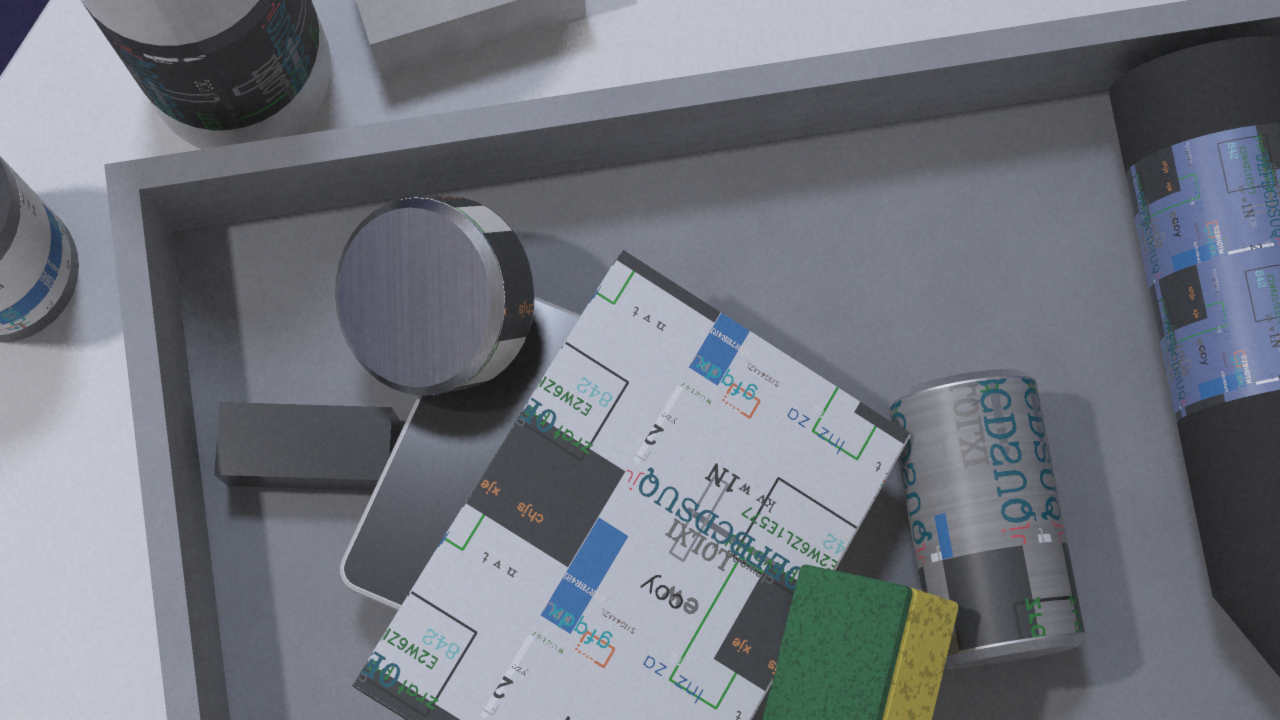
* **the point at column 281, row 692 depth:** 41 inches
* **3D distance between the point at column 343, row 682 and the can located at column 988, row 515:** 12 inches
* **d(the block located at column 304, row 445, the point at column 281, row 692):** 4 inches
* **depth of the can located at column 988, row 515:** 39 inches
